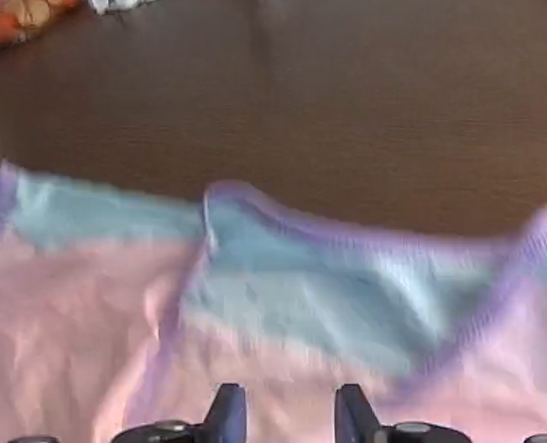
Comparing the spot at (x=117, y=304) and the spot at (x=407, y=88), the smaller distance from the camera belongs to the spot at (x=117, y=304).
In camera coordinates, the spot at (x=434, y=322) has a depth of 22 centimetres.
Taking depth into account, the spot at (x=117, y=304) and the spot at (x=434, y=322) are 14 centimetres apart.
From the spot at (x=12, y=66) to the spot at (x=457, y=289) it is 56 centimetres.
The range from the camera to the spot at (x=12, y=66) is 61 centimetres.
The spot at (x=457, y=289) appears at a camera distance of 22 centimetres.
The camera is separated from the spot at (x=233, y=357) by 23 centimetres.
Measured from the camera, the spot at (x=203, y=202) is 32 centimetres away.
